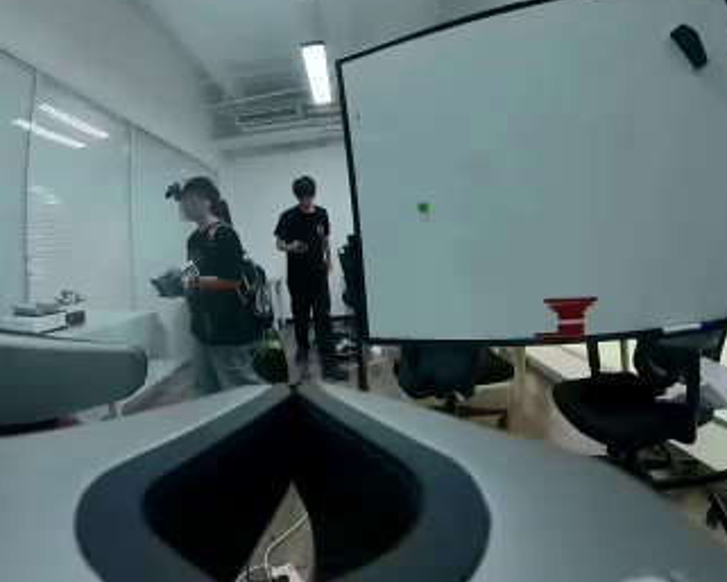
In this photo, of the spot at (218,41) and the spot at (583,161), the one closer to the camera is the spot at (583,161).
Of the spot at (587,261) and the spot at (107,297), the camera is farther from the spot at (107,297).
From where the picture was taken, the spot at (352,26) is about 2.7 m away.
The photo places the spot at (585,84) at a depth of 0.7 m.
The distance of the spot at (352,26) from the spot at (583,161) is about 3.0 m.
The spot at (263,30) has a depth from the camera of 2.6 m.
